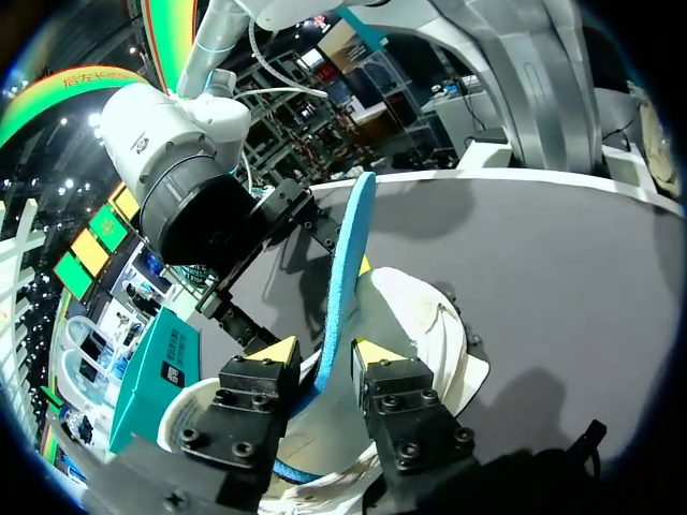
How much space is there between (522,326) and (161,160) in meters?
0.32

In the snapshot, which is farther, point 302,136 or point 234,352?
point 302,136

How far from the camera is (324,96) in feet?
1.34

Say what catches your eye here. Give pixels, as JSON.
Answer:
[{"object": "insole", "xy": [346, 268]}]

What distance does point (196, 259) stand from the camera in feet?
0.43

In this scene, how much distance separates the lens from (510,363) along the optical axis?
0.12 meters

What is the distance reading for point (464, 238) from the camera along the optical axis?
24.1 centimetres

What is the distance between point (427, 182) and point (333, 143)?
109.88 inches

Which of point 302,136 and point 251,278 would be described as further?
point 302,136

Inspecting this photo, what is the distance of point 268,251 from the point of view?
0.64 metres

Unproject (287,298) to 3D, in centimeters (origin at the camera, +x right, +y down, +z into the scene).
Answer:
(-8.5, 7.6, 39.5)

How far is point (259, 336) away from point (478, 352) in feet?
0.59

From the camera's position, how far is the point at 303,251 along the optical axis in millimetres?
489

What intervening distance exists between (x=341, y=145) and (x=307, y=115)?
2.237 ft

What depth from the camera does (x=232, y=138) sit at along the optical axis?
248 mm

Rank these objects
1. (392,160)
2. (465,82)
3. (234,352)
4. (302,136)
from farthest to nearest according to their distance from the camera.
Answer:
(392,160) > (302,136) > (465,82) > (234,352)

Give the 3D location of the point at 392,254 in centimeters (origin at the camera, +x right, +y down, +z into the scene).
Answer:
(7.8, -0.2, 30.5)

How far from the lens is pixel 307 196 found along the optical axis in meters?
0.17
